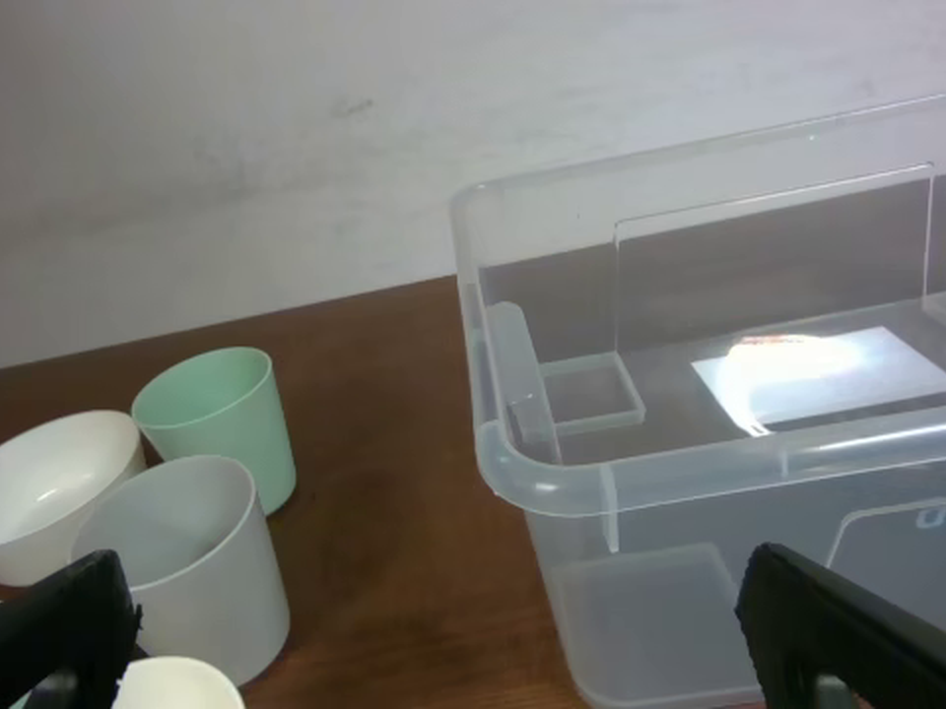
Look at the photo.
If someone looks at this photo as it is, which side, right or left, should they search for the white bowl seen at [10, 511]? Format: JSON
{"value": "left"}
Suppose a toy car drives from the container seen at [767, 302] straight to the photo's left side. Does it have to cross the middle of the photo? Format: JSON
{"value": "yes"}
